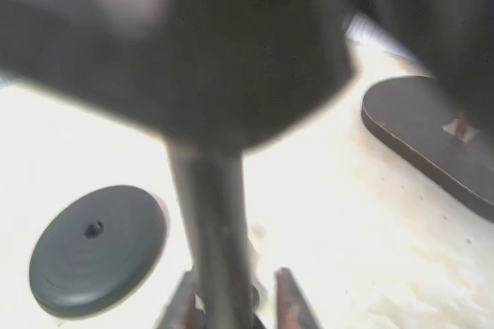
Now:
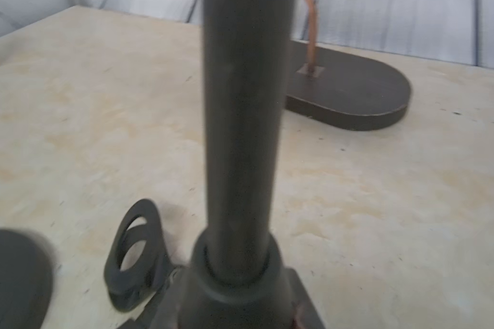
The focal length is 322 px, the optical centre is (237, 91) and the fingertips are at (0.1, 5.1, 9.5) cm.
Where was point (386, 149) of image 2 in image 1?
out of view
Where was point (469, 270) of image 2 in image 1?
out of view
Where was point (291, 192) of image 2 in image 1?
[384, 263]
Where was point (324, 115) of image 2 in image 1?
[455, 190]
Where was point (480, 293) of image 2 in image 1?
out of view
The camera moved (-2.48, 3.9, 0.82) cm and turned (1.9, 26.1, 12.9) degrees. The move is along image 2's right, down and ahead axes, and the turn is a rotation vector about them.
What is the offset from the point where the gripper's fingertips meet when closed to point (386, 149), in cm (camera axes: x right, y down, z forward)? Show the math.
In image 1: out of view, so can't triangulate
Estimated depth: about 29.7 cm
Right of the camera: about 13.7 cm
Down from the camera: about 4.9 cm
Offset = (right, down, depth) - fingertips = (13.7, 4.9, 29.7) - (0.1, 5.1, 9.5) = (13.6, -0.2, 20.2) cm
Would the fingertips close on that exact spot? no
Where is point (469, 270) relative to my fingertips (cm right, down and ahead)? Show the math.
In image 1: out of view, so can't triangulate
Estimated depth: about 20.7 cm
Right of the camera: about 14.9 cm
Down from the camera: about 10.7 cm
Offset = (right, down, depth) - fingertips = (14.9, 10.7, 20.7) - (0.1, 5.1, 9.5) = (14.8, 5.6, 11.2) cm
Would the fingertips close on that exact spot? no
